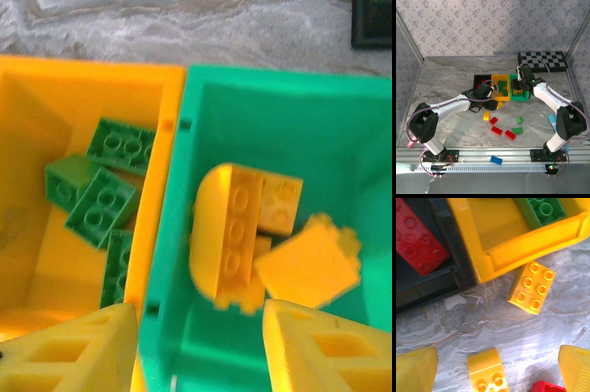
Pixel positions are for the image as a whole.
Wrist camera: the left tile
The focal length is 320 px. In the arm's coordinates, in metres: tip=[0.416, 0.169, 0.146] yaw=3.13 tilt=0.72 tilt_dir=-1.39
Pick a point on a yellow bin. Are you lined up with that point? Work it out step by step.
Yellow bin: pixel (9, 163)
Where the gripper would land if lowered straight down: (226, 301)
Gap right in the picture ≈ -0.132 m
Gap up in the picture ≈ 0.084 m
Picture right, in the arm's axes = (cos(yaw), sin(yaw)) = (cos(3.13), sin(3.13)) = (-1.000, 0.012)
Picture up, in the arm's axes = (-sin(yaw), cos(yaw)) = (-0.012, -1.000)
Move = gap right * picture right + gap up * picture up = -0.132 * (-1.000, 0.012) + 0.084 * (-0.012, -1.000) = (0.131, -0.086) m
Target = tip + move = (0.416, 0.169) + (0.131, -0.086) = (0.547, 0.083) m
Distance to move = sqrt(0.131^2 + (-0.086)^2) = 0.157 m
Lined up (within 0.02 m)? 0.157 >= 0.02, so no
